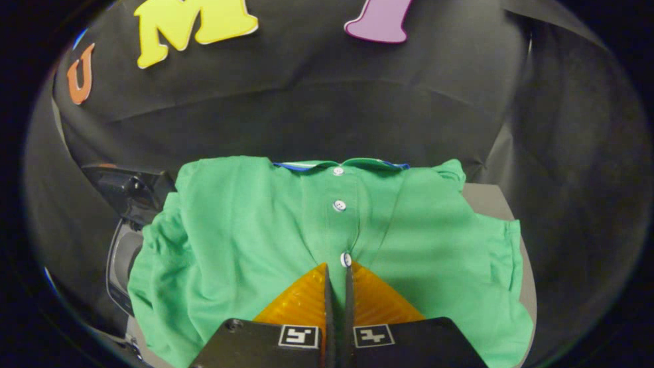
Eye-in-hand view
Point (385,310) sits 8 cm from the camera.
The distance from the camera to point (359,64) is 45 cm.
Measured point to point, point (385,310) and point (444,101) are 58 cm apart.
